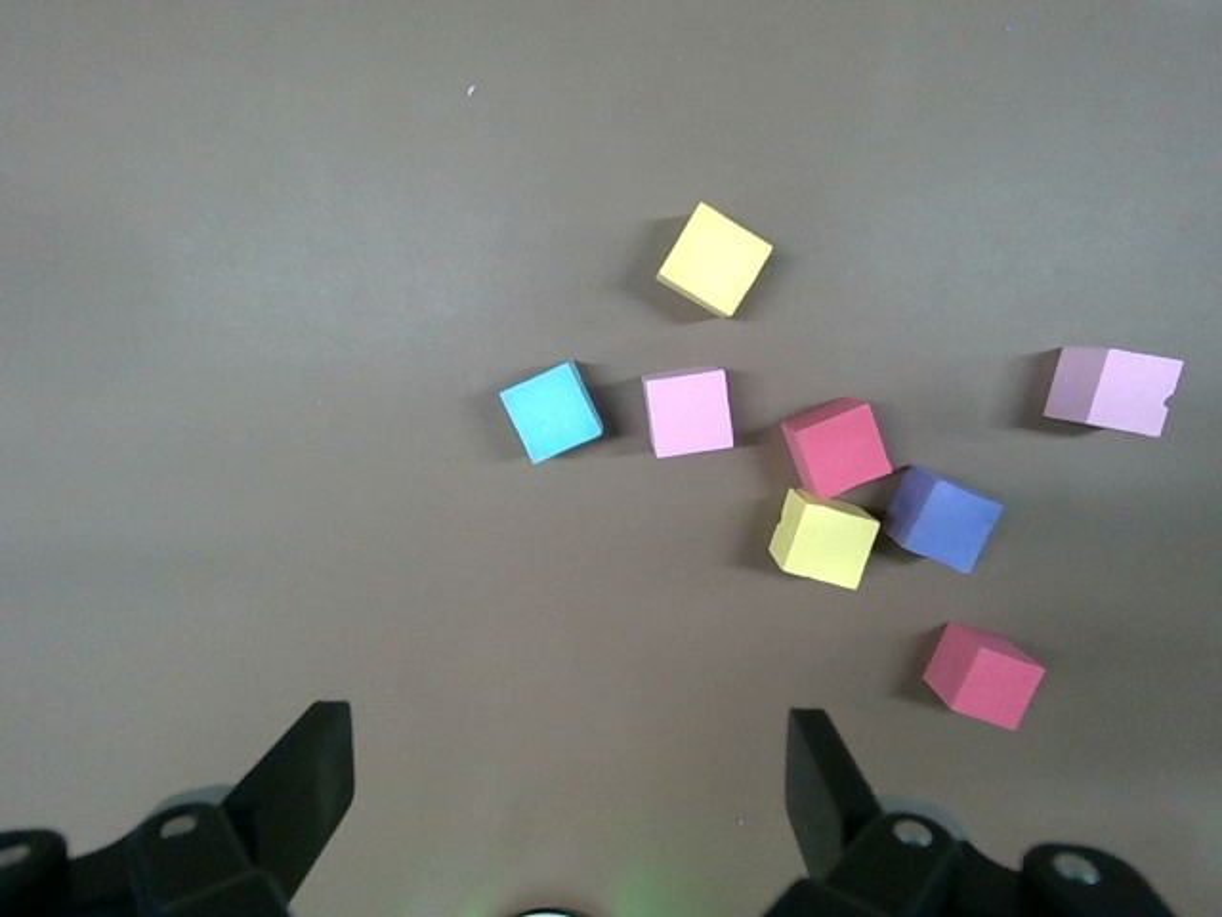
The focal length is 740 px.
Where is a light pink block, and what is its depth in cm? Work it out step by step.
Location: (1117, 390)
Edges: (1106, 426), (1120, 351)
Size in the image = sqrt((1120 - 1106)^2 + (426 - 351)^2) = 76 px
Actual size ≈ 5.7 cm
Depth = focal length * actual size / size in the image = 740 * 5.7 / 76 = 55.5 cm
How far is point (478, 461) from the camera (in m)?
0.635
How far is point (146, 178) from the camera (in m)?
0.593
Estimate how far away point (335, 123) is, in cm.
58.7
